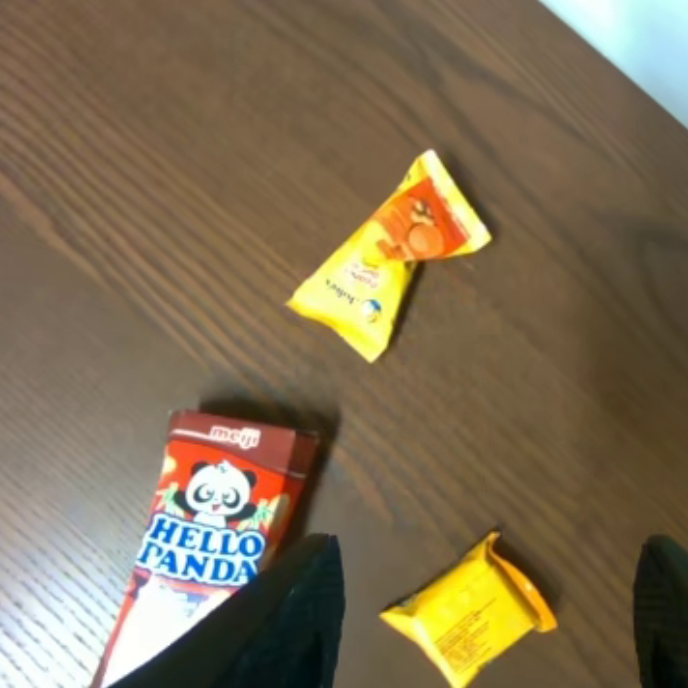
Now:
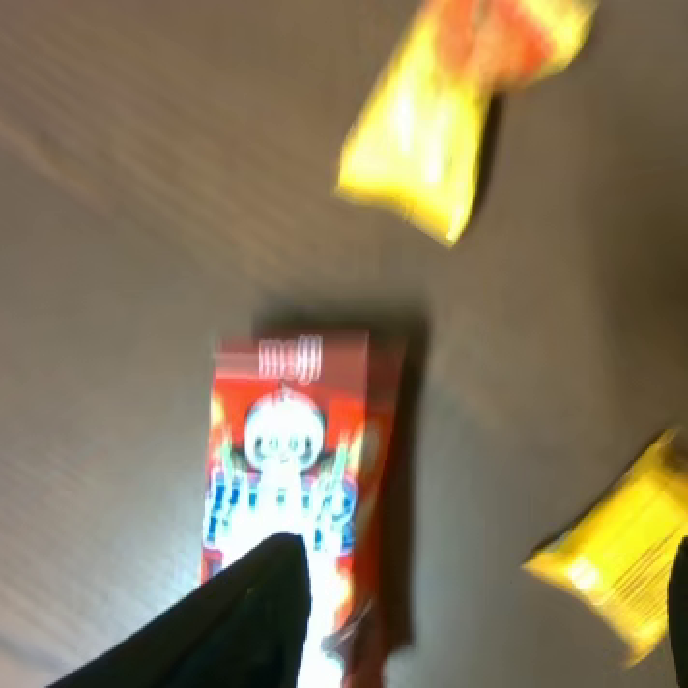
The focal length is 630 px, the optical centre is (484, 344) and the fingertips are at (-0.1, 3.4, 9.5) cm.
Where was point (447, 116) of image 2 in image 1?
[384, 272]
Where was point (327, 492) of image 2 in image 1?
[244, 535]
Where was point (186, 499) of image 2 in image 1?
[113, 528]
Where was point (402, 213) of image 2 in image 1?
[338, 330]
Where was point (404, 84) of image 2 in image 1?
[360, 243]
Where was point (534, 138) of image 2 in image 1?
[442, 295]
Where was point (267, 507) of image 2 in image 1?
[195, 540]
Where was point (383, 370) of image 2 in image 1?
[303, 451]
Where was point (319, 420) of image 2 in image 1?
[249, 480]
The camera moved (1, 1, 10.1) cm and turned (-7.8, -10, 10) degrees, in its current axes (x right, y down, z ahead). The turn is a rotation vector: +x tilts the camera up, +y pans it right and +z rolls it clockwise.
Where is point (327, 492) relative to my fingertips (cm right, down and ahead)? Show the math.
Match in image 1: (244, 535)
Lens distortion: small
With the camera's turn undone = (244, 535) rotated by (7.8, 10, -10) degrees = (395, 465)
Disparity in x = 395 - 327 = 68 px
Pixels from centre = 395 - 484 = -89 px
Depth = (focal length * move right - pixels from centre * move ahead) / disparity = (630 * 1 - (-89) * 10.1) / 68 = (630 - (-898.9)) / 68 = 1528.9 / 68 = 22.5 cm
Right of the camera = (x - centre x) * depth / focal length = (327 - 484) * 22.5 / 630 = -5.6 cm
Down from the camera = (y - centre y) * depth / focal length = (492 - 344) * 22.5 / 630 = 5.3 cm
From the fingertips = (right, down, depth) - fingertips = (-5.6, 5.3, 22.5) - (-0.1, 3.4, 9.5) = (-5.5, 1.9, 13.0) cm
Would the fingertips close on that exact spot? no
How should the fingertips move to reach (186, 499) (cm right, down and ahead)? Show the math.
Match in image 1: (113, 528)
Lens distortion: small
With the camera's turn undone = (113, 528) rotated by (7.8, 10, -10) degrees = (283, 473)
Disparity in x = 283 - 186 = 97 px
Pixels from centre = 283 - 484 = -201 px
Depth = (focal length * move right - pixels from centre * move ahead) / disparity = (630 * 1 - (-201) * 10.1) / 97 = (630 - (-2030.1)) / 97 = 2660.1 / 97 = 27.4 cm
Right of the camera ~ -13.1 cm
Down from the camera ~ 6.8 cm
From the fingertips = (right, down, depth) - fingertips = (-13.1, 6.8, 27.4) - (-0.1, 3.4, 9.5) = (-13.0, 3.4, 17.9) cm
Would the fingertips close on that exact spot? no
